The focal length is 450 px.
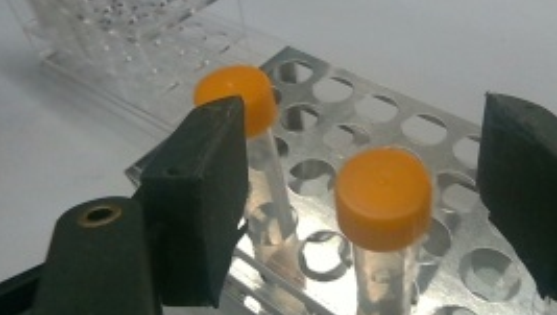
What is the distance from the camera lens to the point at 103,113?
0.32m

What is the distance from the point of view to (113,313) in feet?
0.19

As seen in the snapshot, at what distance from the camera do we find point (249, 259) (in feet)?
0.50

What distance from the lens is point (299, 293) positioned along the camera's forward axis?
0.14 meters

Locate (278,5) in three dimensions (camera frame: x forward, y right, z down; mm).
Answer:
(403, 1, -137)

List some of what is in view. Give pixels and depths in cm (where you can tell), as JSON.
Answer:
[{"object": "orange-capped clear plastic tube", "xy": [382, 217]}, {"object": "perforated metal rack", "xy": [474, 276], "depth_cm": 13.7}]

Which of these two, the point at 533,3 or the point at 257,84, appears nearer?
the point at 257,84

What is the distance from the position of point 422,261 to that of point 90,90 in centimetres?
28.1

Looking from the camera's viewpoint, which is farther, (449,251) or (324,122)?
(324,122)

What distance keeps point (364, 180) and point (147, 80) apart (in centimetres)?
22.2

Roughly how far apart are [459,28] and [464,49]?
31mm

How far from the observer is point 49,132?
316 millimetres

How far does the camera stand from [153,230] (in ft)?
0.26

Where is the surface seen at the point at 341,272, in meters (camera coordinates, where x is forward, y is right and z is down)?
(0.144, 0.020, 0.036)

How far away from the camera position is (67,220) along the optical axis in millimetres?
75

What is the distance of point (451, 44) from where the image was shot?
33.8 cm

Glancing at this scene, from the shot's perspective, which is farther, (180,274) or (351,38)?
(351,38)

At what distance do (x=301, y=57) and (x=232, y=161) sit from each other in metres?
0.14
